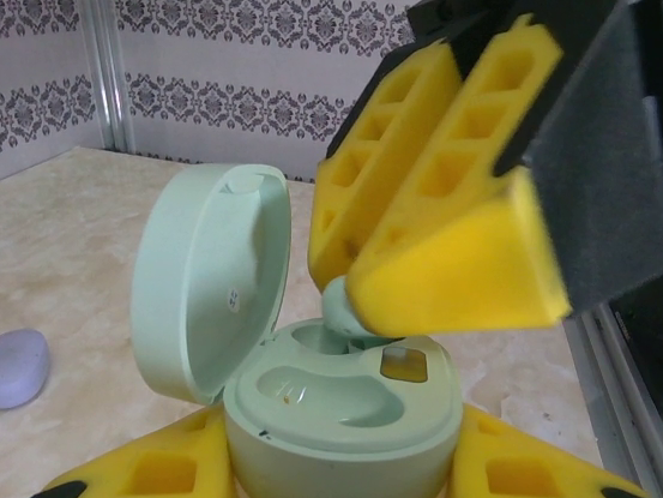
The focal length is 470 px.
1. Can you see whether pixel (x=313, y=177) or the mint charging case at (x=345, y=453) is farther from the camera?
pixel (x=313, y=177)
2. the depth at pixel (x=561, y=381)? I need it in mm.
about 372 mm
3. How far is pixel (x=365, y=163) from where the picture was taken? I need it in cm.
about 11.4 cm
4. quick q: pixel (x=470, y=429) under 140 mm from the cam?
yes
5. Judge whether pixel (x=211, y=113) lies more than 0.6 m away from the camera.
yes
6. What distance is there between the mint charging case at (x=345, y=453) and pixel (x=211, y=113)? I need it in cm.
about 78.4 cm
